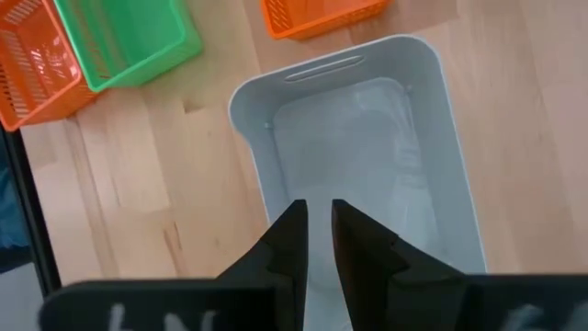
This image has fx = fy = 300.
Question: the camera and the spot at pixel <261, 231> more than 70 cm apart?
Answer: No.

Question: Does the spot at pixel <524, 144> appear deeper in the image than the spot at pixel <339, 253>?
Answer: Yes.

Question: how far away is the spot at pixel <235, 184> from the camera in this shot
[centimeters]
Answer: Approx. 30.7 cm.

Question: Could you estimate how far the spot at pixel <334, 112> is from the camera, in centimeters?
Answer: Approx. 27.5 cm.

Question: Report the depth value at the spot at pixel <307, 142>. [centimeters]
Answer: Approx. 28.3 cm.

Question: So how far away from us is the spot at pixel <294, 15> in this picture, in centimeters?
Answer: Approx. 27.7 cm.

Question: I'm wondering how far the spot at pixel <307, 142> is from the spot at pixel <334, 112>. [centimeters]
Answer: Approx. 3.7 cm.

